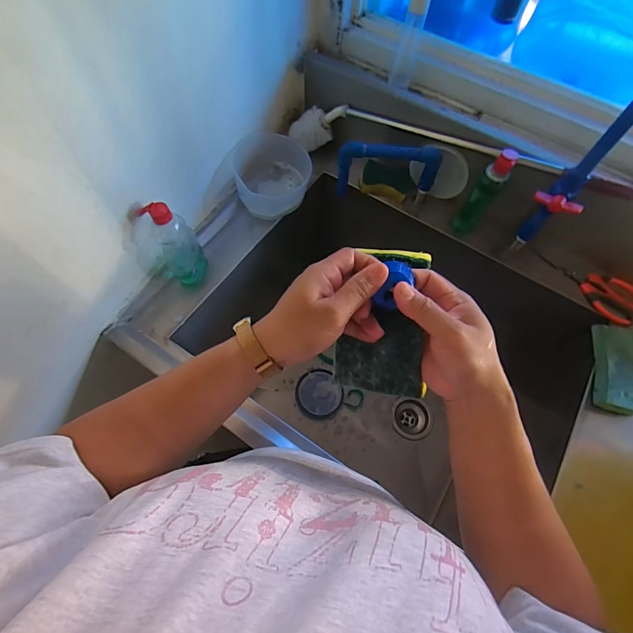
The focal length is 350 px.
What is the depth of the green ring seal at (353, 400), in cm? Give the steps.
Edges: (343, 399), (364, 399)
Physical size ~ 5.3 cm
Size in the image = 364 - 343 = 21 px
Depth = focal length * physical size / size in the image = 350 * 5.3 / 21 = 88.3 cm
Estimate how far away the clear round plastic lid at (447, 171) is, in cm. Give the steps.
Edges: (409, 171), (469, 171)
Physical size ~ 11.2 cm
Size in the image = 469 - 409 = 60 px
Depth = focal length * physical size / size in the image = 350 * 11.2 / 60 = 65.3 cm
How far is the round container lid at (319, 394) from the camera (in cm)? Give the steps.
Edges: (319, 368), (319, 419)
Physical size ~ 13.2 cm
Size in the image = 419 - 368 = 51 px
Depth = focal length * physical size / size in the image = 350 * 13.2 / 51 = 90.6 cm
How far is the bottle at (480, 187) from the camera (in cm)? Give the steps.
Edges: (512, 150), (455, 234)
Physical size ~ 17.9 cm
Size in the image = sqrt((512 - 455)**2 + (234 - 150)**2) = 102 px
Depth = focal length * physical size / size in the image = 350 * 17.9 / 102 = 61.4 cm
